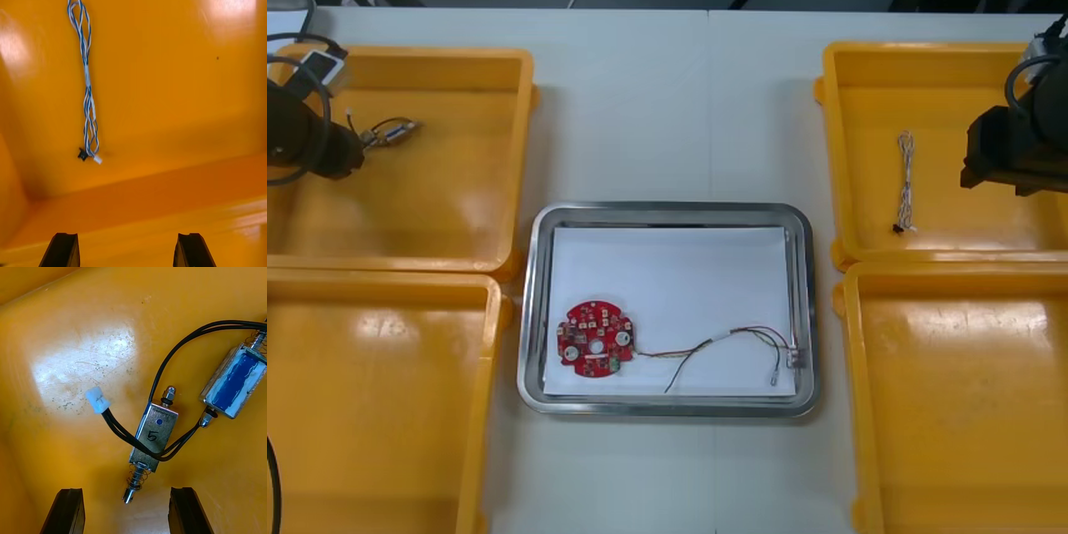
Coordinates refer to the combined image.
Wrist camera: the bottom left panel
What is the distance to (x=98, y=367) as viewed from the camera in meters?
0.112

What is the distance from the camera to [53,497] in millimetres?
127

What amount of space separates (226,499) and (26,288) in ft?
0.489

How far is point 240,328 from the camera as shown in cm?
10.1

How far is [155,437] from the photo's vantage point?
0.329 ft

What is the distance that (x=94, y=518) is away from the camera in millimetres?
126

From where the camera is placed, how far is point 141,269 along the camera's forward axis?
10.2 centimetres

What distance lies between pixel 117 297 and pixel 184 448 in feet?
0.272

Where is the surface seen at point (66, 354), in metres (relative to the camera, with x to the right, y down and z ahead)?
(-0.036, -0.024, 0.113)

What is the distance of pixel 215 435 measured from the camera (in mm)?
111

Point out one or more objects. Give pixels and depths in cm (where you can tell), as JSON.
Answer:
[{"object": "thin black cable", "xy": [164, 362]}, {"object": "white plug", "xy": [98, 399], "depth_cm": 7.4}]

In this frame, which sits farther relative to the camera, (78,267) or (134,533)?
(134,533)

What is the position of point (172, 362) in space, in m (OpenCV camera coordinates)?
(0.019, -0.019, 0.108)

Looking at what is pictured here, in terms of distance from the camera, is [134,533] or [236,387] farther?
[134,533]

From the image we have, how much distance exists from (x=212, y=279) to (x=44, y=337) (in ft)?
0.289

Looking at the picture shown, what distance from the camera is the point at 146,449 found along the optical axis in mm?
92

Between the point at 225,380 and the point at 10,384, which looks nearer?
the point at 225,380
